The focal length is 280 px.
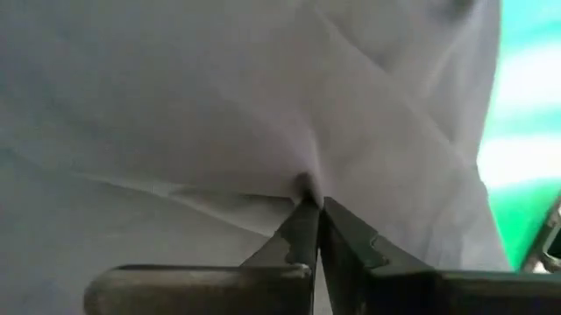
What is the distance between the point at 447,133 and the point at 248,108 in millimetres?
124

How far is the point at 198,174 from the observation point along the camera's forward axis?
0.398 ft

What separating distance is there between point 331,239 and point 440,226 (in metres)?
0.132

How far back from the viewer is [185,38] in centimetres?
10.9

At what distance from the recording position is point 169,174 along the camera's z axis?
11.7cm

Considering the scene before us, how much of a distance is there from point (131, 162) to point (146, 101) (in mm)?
24

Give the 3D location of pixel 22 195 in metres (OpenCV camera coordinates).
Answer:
(-0.087, 0.012, 0.093)

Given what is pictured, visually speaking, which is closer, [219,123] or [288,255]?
[288,255]

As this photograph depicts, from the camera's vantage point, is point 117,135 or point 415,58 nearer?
point 117,135

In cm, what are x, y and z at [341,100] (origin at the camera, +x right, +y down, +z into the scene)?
(2.9, -3.0, 13.9)

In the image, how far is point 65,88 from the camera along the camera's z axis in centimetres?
9.5

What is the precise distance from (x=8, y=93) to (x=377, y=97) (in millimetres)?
147

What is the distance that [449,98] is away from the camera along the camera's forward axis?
6.59 inches

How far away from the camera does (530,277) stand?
0.112 feet

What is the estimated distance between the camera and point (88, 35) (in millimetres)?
96

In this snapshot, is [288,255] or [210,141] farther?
[210,141]

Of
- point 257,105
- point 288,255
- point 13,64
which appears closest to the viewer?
point 288,255

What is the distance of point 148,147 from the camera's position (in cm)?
11.1

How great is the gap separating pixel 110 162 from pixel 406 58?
0.495 ft

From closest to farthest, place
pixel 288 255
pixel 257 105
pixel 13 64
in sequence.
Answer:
pixel 288 255, pixel 13 64, pixel 257 105

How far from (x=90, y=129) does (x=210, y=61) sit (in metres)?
0.051

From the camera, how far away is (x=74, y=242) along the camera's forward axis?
10.1cm

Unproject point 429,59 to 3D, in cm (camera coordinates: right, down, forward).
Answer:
(8.2, -5.7, 15.7)
